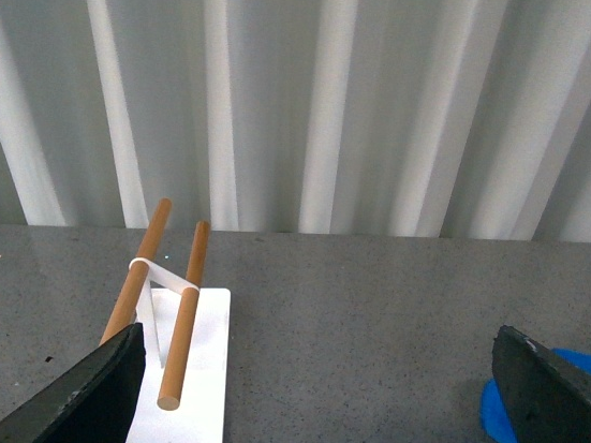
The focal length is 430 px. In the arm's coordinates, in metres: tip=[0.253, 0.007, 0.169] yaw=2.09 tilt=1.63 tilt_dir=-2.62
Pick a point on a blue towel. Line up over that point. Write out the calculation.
Blue towel: at (497, 427)
Where the gripper would land: below the picture
Gap right in the picture ≈ 0.195 m
Gap up in the picture ≈ 0.187 m
Picture right, in the arm's axes = (cos(yaw), sin(yaw)) = (cos(2.09), sin(2.09)) = (-0.496, 0.868)
Picture up, in the arm's axes = (-sin(yaw), cos(yaw)) = (-0.868, -0.496)
Move = gap right × picture right + gap up × picture up = 0.195 × (-0.496, 0.868) + 0.187 × (-0.868, -0.496) = (-0.259, 0.077) m
Goal = tip + move = (0.253, 0.007) + (-0.259, 0.077) = (-0.006, 0.084) m
Length of the move = √((-0.259)² + 0.077²) = 0.270 m
Already lined up (within 0.02 m)? 0.270 ≥ 0.02, so no
